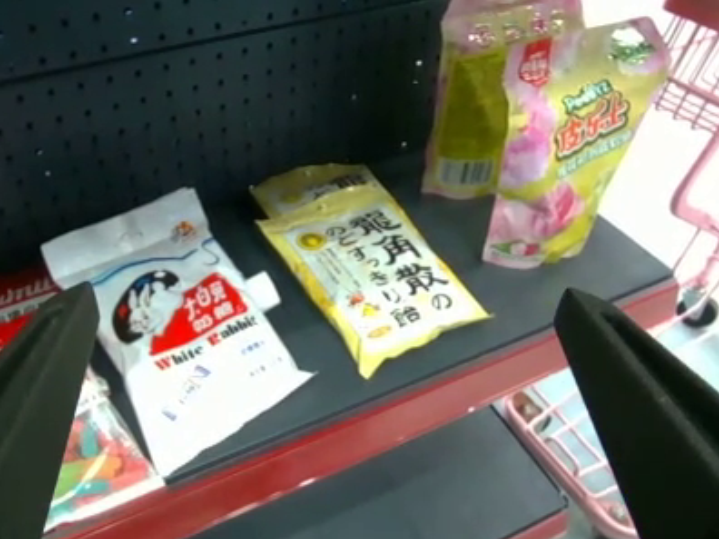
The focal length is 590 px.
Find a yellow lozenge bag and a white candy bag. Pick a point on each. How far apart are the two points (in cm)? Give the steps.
Yellow lozenge bag: at (389, 294), depth ≈ 50.7 cm
White candy bag: at (200, 356), depth ≈ 45.0 cm
Gap in the image plane ≈ 16.1 cm
Depth gap = 50.7 - 45.0 = 5.7 cm
Straight-line distance = √(gap in the image plane² + depth gap²) = √(16.1² + 5.7²) = 17.1 cm
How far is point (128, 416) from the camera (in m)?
0.444
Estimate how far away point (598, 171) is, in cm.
52.2
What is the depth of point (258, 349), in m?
0.463
